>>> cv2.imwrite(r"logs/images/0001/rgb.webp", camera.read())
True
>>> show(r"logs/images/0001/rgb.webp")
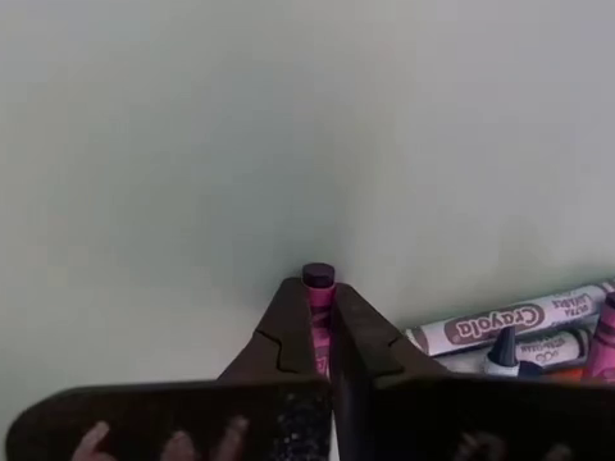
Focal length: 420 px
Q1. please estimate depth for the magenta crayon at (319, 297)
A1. It's roughly 9.5cm from the lens.

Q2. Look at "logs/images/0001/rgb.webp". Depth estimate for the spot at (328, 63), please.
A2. 10.0cm or so.

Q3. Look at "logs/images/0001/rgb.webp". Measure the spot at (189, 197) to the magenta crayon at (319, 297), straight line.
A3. Around 4.2cm.

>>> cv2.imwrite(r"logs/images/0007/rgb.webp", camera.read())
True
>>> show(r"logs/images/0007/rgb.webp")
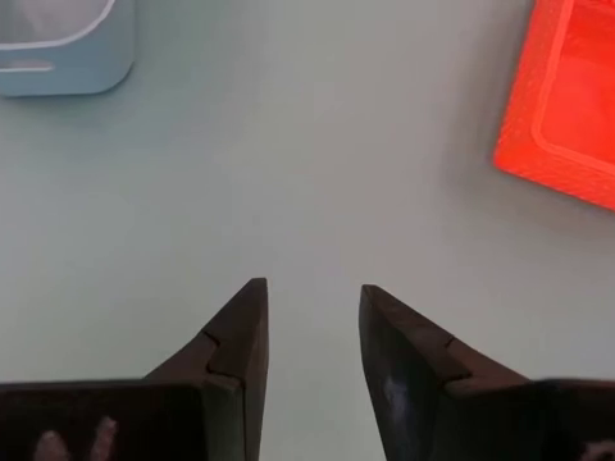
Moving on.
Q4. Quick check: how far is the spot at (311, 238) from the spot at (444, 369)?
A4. Looks like 16.9cm.

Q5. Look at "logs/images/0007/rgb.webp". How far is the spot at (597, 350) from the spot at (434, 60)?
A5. roughly 19.0cm

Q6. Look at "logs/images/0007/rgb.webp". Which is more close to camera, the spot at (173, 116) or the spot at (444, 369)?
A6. The spot at (444, 369).

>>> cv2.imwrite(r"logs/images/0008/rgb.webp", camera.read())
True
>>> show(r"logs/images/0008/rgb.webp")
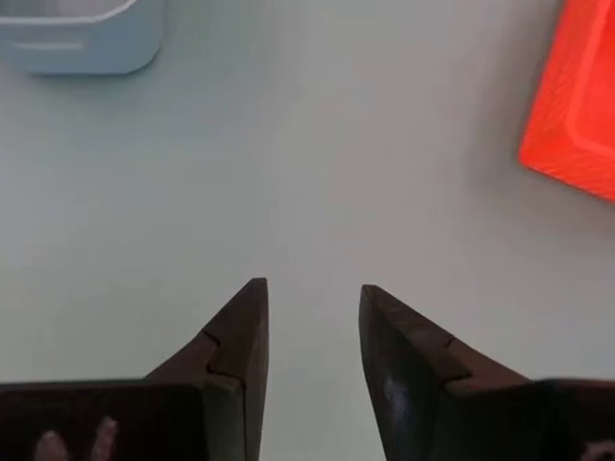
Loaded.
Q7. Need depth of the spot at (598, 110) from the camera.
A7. I'd say 25.6cm.

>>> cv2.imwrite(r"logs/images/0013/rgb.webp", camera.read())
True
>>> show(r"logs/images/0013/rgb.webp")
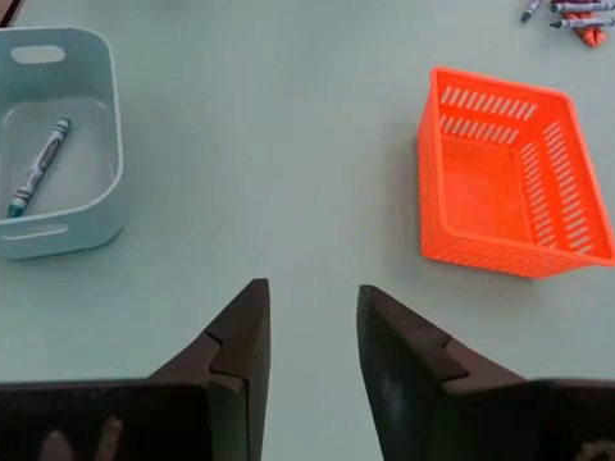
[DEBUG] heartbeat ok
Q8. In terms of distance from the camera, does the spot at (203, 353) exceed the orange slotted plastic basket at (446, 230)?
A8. No.

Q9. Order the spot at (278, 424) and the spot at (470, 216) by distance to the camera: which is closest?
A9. The spot at (278, 424) sits closer.

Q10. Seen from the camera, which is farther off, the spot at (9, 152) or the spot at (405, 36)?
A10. It would be the spot at (405, 36).

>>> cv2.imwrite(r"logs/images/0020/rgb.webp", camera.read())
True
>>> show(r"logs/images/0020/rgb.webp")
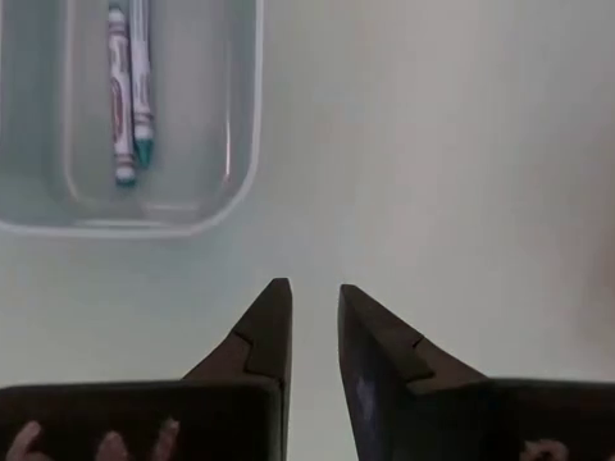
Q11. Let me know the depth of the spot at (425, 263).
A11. The depth is 21.2cm.

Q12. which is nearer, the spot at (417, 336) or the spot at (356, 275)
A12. The spot at (417, 336) is nearer.

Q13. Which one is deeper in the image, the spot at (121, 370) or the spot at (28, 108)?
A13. My answer is the spot at (121, 370).

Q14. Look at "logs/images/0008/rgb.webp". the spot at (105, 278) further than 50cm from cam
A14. No.

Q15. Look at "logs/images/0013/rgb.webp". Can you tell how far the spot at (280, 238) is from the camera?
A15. Approximately 29.6cm.

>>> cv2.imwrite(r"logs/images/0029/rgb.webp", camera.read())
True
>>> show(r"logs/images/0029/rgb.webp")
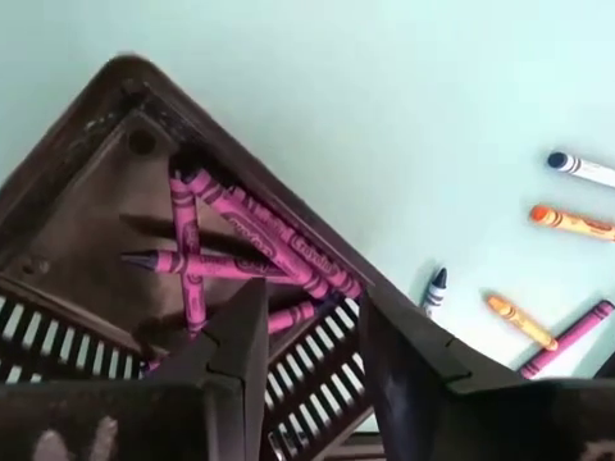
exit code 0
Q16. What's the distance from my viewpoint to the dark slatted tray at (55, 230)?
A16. It's roughly 14.5cm from the lens.

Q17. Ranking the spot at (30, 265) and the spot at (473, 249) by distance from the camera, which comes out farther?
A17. It would be the spot at (473, 249).

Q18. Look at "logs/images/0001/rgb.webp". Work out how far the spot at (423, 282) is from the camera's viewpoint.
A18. 12.8cm.

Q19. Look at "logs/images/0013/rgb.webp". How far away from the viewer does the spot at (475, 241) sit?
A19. Close to 26.3cm.

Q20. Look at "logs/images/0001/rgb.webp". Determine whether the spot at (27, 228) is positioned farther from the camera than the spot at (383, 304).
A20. No.

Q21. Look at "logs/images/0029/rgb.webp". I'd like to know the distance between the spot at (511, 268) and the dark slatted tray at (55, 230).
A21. Best guess: 24.1cm.

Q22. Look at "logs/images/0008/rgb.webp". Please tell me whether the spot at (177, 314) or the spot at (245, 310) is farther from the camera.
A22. The spot at (177, 314) is more distant.

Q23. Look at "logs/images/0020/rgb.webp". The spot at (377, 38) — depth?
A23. Approximately 21.0cm.

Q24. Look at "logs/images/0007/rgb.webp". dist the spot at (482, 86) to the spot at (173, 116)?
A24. Just about 18.6cm.

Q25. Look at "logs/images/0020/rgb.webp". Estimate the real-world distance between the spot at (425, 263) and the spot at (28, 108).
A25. They're about 19.6cm apart.

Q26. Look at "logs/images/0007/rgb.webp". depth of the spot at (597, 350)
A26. Roughly 24.0cm from the viewpoint.

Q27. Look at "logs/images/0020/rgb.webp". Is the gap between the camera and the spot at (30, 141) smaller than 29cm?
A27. Yes.

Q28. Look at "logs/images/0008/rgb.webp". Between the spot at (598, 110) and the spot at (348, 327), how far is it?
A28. Roughly 19.6cm in a straight line.

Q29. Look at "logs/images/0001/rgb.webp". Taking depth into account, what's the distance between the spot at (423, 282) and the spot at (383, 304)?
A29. The distance is about 1.4cm.

